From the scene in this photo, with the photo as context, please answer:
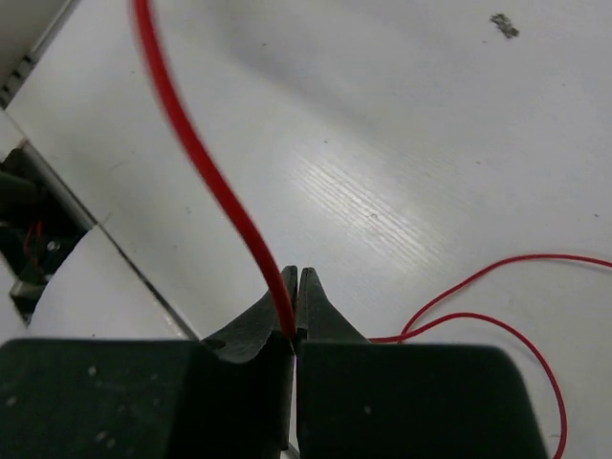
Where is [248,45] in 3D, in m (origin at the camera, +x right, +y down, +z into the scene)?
(-0.073, -0.200, 0.411)

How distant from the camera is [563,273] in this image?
261 mm

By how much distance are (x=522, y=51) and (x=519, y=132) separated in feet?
0.237

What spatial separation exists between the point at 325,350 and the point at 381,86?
345mm

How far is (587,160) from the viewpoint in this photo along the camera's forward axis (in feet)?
0.889

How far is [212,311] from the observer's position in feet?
1.158

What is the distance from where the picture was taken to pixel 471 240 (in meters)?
0.287

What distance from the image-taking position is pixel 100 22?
51.6 cm

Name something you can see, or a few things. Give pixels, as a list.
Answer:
- cable (206, 172)

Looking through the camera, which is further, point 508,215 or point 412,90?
point 412,90

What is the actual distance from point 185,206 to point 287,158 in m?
0.121

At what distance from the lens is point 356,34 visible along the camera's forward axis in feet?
1.197

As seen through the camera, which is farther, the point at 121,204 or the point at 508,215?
the point at 121,204

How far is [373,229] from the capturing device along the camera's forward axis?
12.46 inches

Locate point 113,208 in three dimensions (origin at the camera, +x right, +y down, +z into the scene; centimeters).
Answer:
(-23.1, -2.0, 42.9)

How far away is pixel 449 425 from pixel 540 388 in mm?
280

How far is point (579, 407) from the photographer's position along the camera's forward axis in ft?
0.792

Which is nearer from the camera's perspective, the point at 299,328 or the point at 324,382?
the point at 324,382
